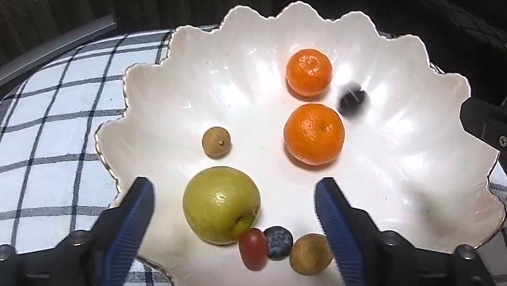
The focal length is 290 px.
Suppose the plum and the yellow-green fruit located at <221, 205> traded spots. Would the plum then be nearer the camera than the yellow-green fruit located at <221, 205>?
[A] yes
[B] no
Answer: [A] yes
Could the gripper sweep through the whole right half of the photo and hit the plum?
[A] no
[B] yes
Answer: [B] yes
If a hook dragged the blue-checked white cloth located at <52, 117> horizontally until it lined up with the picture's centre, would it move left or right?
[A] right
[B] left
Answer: [A] right
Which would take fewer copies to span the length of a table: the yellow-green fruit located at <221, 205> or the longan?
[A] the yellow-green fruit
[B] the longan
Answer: [A] the yellow-green fruit
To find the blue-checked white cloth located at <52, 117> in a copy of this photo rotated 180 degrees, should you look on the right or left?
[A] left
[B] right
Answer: [B] right
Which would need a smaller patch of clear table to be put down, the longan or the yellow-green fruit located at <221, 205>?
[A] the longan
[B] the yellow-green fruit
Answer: [A] the longan
